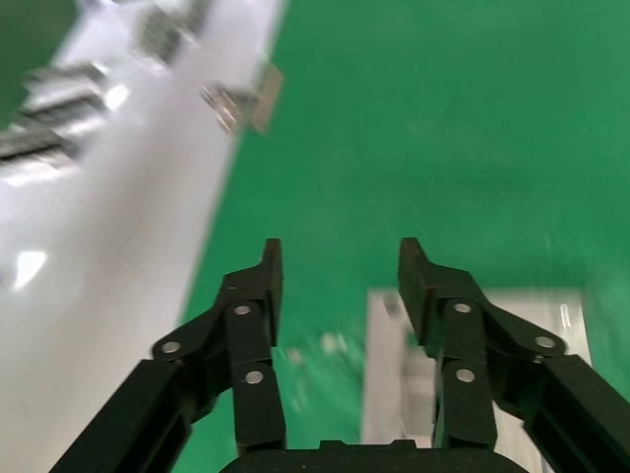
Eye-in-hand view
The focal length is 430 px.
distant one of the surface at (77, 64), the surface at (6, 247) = surface at (77, 64)
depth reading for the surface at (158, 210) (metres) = 0.48
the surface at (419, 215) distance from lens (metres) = 0.28
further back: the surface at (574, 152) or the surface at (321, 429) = surface at (574, 152)
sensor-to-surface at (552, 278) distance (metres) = 0.24
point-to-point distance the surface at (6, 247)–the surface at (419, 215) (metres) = 0.49
